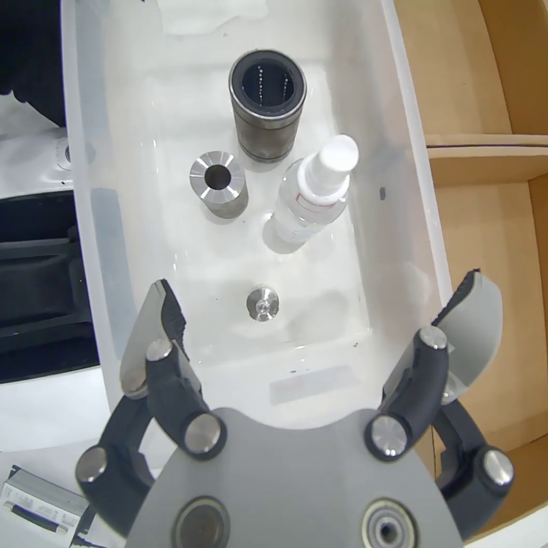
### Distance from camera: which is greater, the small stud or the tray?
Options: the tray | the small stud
the small stud

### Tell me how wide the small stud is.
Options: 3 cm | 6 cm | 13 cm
3 cm

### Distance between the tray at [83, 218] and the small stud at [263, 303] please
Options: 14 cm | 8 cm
14 cm

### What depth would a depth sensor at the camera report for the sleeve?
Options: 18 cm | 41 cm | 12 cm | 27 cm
18 cm

